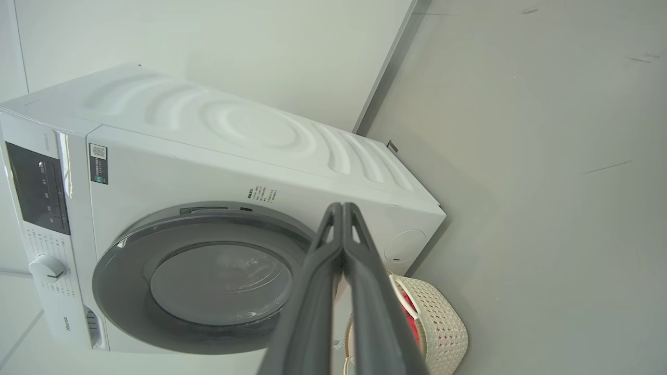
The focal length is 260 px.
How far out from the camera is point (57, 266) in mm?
432

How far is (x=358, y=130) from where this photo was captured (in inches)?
39.48

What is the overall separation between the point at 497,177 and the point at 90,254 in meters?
0.76

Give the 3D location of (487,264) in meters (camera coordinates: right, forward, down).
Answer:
(0.286, 0.462, 0.105)

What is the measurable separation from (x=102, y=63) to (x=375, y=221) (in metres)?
0.96

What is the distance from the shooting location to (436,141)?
68.1cm

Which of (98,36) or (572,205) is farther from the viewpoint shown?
(98,36)

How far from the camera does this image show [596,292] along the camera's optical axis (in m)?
0.31

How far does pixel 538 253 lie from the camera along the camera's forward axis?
0.39 meters

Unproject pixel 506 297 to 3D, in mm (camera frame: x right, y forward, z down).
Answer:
(290, 415, 149)

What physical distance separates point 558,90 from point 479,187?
0.20m

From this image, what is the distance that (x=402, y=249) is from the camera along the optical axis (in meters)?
0.55

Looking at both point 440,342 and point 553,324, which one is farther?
point 440,342

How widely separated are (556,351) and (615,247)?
15.9 centimetres

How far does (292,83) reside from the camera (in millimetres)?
871

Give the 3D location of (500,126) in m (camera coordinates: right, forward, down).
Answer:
(0.336, 0.499, -0.163)

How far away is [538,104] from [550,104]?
0.077 ft

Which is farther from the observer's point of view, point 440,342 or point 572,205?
point 440,342

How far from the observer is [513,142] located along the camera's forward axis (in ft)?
1.53

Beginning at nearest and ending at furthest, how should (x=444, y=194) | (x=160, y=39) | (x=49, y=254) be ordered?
(x=49, y=254), (x=444, y=194), (x=160, y=39)

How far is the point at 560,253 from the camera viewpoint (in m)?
0.36

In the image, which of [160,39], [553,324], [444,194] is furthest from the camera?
[160,39]

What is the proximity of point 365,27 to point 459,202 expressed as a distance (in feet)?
2.12
